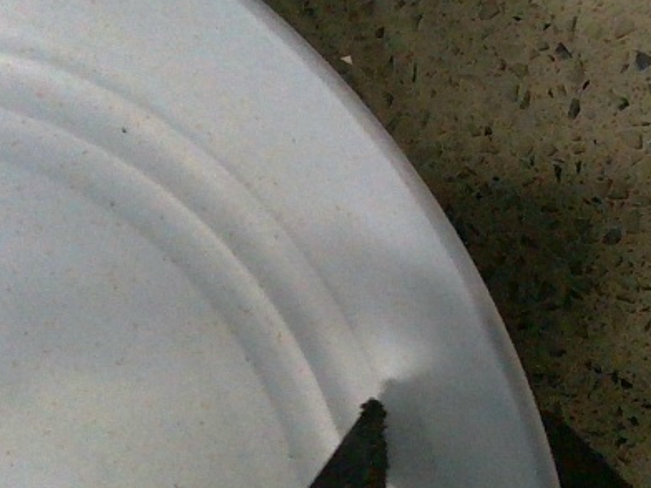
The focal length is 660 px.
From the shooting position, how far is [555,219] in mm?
101

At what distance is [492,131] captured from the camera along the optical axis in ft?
0.339

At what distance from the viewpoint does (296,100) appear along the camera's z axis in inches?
3.30

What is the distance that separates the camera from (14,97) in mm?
111

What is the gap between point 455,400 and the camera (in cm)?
8.1

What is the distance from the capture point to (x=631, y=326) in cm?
9.8

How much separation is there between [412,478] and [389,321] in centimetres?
2.4

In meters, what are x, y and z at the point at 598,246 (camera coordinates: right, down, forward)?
(0.043, 0.000, 0.100)

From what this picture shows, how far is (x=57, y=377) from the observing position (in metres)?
0.112

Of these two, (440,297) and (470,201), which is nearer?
(440,297)

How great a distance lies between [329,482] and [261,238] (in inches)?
1.44

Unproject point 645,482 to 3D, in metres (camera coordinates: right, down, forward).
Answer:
(0.050, 0.037, 0.097)

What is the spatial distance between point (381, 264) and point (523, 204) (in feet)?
0.102

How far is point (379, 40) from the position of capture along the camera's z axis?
0.107 meters

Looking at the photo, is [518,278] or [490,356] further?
[518,278]

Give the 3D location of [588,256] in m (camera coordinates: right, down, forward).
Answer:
(0.041, 0.002, 0.100)

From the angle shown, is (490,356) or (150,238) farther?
(150,238)

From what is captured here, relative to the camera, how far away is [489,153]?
10.3cm

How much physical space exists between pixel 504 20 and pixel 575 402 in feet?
0.201

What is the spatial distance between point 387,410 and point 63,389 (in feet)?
0.181
